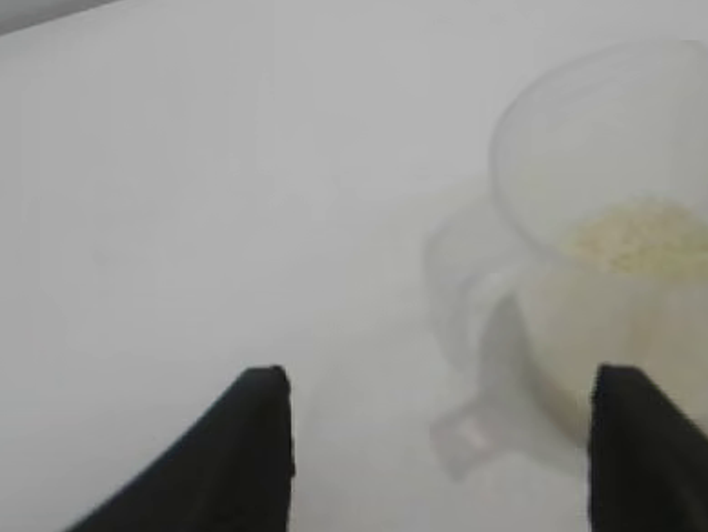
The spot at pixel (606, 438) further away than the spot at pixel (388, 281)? no
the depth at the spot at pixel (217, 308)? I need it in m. ~0.286 meters
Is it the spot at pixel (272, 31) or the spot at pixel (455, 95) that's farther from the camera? the spot at pixel (272, 31)
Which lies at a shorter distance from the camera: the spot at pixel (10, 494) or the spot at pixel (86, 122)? the spot at pixel (10, 494)
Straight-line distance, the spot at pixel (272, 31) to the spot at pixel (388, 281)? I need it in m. ~0.152 meters
